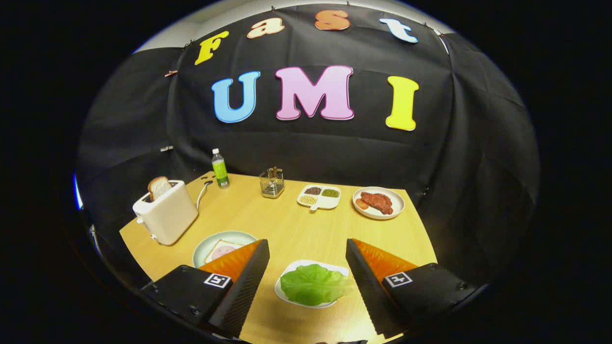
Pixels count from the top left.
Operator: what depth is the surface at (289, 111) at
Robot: about 27.3 in
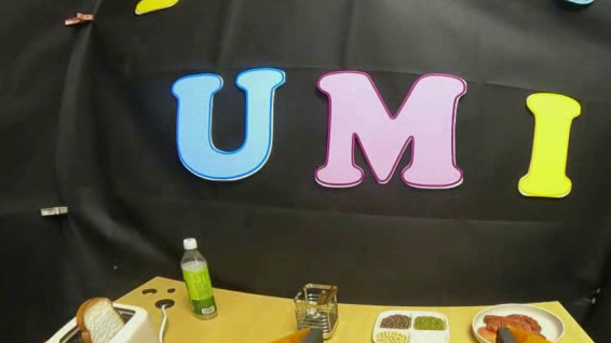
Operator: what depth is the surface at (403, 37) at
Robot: about 31.1 in
